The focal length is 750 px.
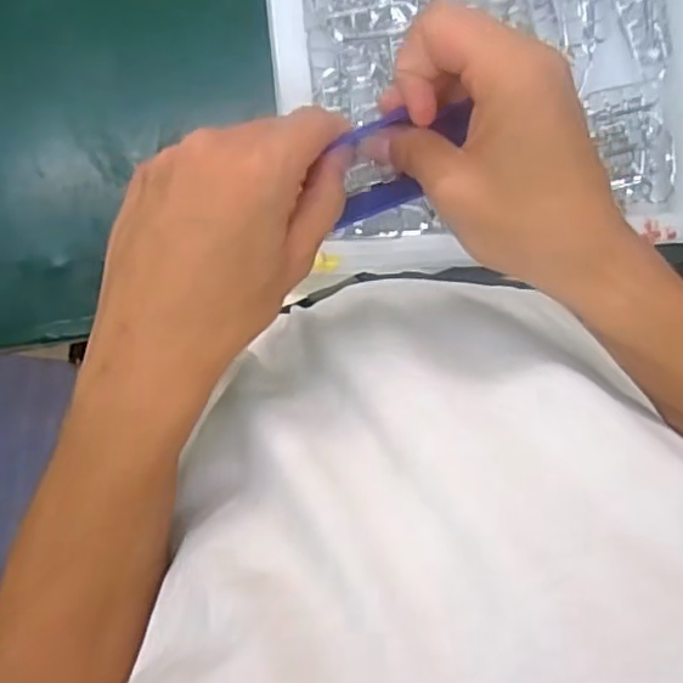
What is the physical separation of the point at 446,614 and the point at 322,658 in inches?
1.38

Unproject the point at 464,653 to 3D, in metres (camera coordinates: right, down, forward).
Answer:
(0.032, 0.078, 0.196)

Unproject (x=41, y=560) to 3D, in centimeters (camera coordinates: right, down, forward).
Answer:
(-11.6, 8.4, 30.8)

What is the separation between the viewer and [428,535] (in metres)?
0.237

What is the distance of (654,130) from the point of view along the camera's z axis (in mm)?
490

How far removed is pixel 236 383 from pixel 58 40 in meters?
0.285

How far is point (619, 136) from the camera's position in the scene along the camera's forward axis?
49.0 cm

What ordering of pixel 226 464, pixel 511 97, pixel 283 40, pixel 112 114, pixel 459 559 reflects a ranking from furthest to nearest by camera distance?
pixel 112 114 → pixel 283 40 → pixel 226 464 → pixel 511 97 → pixel 459 559

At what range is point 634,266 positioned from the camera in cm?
27.8

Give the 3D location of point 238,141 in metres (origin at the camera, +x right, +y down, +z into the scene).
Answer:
(-0.037, -0.074, 0.271)

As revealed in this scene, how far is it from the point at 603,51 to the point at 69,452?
40.7 centimetres

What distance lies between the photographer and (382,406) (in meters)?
0.300

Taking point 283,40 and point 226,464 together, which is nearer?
point 226,464

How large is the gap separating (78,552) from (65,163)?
0.293m

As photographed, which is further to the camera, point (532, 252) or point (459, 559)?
point (532, 252)

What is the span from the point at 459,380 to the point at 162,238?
0.129 metres

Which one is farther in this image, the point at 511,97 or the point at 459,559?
the point at 511,97

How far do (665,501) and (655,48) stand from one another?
0.371 metres

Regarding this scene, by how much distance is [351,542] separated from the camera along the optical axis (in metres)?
0.245

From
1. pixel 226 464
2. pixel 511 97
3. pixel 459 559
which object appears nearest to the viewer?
pixel 459 559

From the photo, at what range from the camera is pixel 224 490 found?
1.102 ft

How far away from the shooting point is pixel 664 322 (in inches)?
10.90

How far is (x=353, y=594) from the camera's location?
22.6cm
